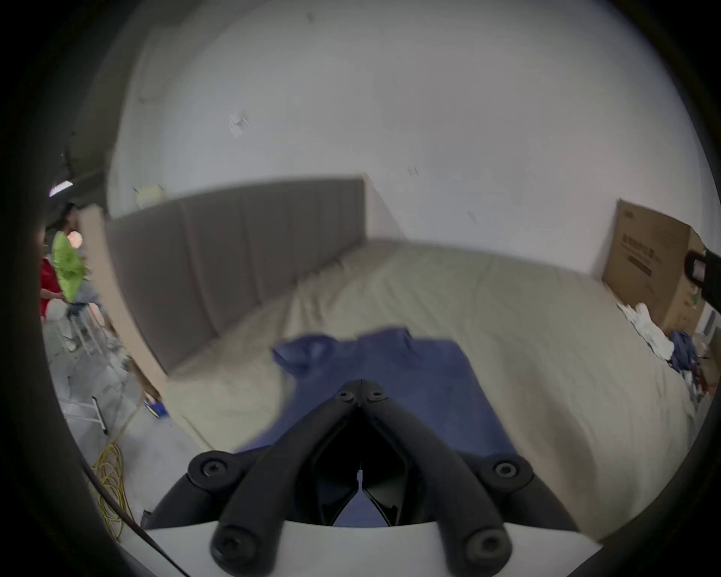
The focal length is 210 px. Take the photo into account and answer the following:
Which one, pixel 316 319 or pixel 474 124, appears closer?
pixel 316 319

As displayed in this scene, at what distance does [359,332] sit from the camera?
0.469m

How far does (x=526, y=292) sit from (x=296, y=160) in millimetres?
1461

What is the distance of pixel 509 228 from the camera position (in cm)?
90.3

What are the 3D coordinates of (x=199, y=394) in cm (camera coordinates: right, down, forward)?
(-30.7, 20.0, 29.6)

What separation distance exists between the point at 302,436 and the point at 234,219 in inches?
20.19

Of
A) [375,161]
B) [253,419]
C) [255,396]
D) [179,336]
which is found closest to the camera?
[253,419]

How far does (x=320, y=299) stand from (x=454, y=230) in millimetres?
830

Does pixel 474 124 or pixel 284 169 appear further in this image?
pixel 284 169

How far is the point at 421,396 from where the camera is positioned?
313mm

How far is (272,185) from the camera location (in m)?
0.516

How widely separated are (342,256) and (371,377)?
2.250ft

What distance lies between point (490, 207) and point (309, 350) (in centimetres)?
105.9

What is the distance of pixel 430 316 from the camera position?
512 mm

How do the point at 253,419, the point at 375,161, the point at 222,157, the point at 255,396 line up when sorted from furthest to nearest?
the point at 222,157 → the point at 375,161 → the point at 255,396 → the point at 253,419

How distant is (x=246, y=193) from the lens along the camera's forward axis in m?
0.444

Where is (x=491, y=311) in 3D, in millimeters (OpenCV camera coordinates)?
(361, 61, 517)

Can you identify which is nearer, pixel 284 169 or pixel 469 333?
pixel 469 333

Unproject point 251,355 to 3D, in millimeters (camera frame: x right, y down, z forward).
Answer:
(-231, 141, 399)

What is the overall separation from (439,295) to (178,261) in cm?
66.3

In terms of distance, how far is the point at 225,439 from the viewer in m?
0.231

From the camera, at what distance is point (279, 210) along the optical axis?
56.3 cm

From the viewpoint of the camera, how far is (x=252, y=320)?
511 mm
